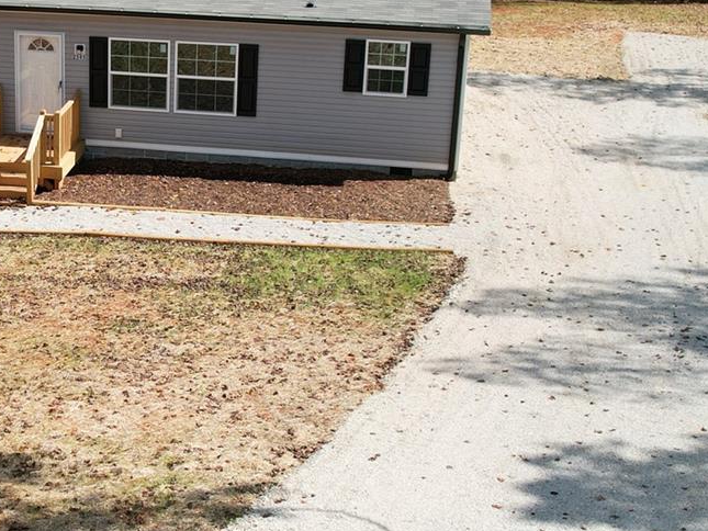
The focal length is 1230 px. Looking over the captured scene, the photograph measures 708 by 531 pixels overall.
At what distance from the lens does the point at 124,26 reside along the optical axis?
18424 mm

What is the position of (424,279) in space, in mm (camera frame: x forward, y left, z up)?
(15401, -767, -149)

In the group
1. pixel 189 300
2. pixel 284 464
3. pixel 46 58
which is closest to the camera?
pixel 284 464

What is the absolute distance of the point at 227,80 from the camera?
742 inches

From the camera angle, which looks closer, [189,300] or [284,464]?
[284,464]

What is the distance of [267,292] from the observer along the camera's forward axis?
47.8 ft

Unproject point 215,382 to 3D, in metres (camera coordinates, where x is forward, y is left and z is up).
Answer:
(11.97, 1.34, -1.12)

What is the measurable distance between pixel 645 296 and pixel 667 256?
1.64 metres

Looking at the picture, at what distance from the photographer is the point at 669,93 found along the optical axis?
84.3ft

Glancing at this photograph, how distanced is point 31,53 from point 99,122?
152 cm

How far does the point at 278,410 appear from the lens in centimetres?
1142

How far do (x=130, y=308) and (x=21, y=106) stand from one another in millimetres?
6416

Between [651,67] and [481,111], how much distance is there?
6.03 metres

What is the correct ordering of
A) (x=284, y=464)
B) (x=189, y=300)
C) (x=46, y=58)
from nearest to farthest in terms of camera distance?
(x=284, y=464), (x=189, y=300), (x=46, y=58)

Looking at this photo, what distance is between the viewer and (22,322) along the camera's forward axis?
13.1 meters

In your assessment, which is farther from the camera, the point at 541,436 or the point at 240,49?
the point at 240,49

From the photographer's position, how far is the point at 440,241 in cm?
1676

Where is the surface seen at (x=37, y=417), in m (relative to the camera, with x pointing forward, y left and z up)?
(10.74, 2.78, -1.37)

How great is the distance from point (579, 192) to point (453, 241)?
10.6 feet

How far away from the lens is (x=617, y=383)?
12.7 meters

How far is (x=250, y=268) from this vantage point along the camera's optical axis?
15.3m

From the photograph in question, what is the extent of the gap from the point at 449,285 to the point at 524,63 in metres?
13.9

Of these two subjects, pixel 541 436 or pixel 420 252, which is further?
pixel 420 252
